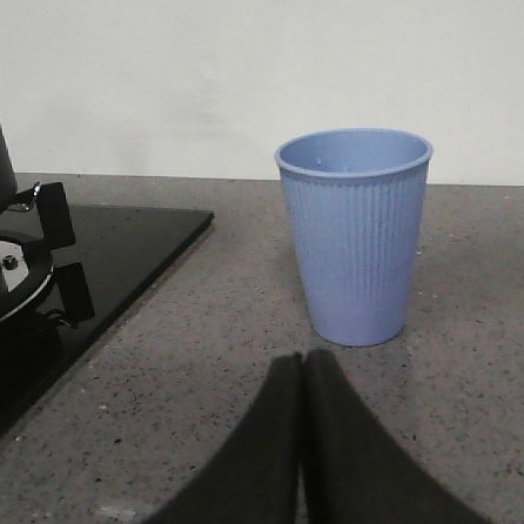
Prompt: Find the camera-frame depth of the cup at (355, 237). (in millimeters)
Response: The depth is 275 millimeters.

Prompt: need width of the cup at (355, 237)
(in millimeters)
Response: The cup at (355, 237): about 64 millimeters.

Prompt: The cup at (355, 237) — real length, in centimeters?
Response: 12.3 centimeters or so.

